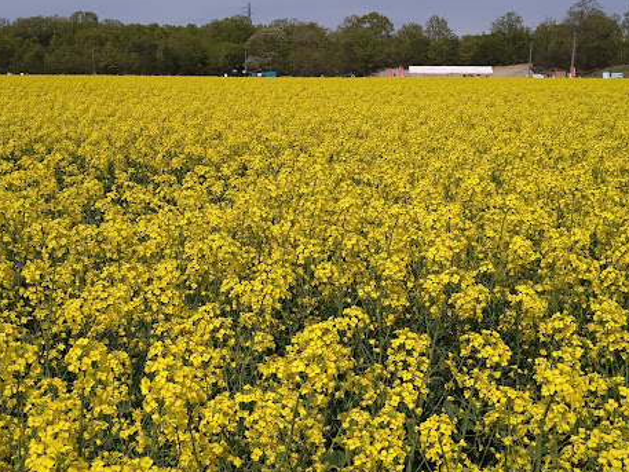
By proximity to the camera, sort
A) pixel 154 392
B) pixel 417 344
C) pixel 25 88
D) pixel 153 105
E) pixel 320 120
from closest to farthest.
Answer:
pixel 154 392, pixel 417 344, pixel 320 120, pixel 153 105, pixel 25 88

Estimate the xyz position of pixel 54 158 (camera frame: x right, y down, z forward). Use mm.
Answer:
(-4862, -1440, 12185)

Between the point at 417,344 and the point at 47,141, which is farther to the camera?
the point at 47,141

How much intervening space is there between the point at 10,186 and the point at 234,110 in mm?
12508

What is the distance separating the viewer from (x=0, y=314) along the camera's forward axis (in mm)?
6064

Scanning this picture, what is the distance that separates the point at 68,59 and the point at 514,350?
235 feet

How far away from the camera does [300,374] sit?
444 cm

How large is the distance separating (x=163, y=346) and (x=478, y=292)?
2.80 m

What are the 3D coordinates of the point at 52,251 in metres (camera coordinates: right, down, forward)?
(-2.93, 0.17, 7.29)

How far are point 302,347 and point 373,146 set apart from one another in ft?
34.7

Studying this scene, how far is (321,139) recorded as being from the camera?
17066 millimetres

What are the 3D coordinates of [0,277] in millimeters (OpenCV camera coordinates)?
(-2913, 383, 6021)

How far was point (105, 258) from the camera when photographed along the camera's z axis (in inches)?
306

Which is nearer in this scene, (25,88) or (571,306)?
(571,306)

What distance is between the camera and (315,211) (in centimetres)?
828

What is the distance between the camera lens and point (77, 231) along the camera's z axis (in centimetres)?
752

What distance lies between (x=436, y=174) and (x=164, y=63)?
229 ft

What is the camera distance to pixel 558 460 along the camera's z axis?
150 inches

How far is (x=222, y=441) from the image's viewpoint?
154 inches

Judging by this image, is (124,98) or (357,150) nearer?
(357,150)

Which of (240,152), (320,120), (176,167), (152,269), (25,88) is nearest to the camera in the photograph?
(152,269)

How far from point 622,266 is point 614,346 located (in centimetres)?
221

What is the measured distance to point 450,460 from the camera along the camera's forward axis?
12.9 feet
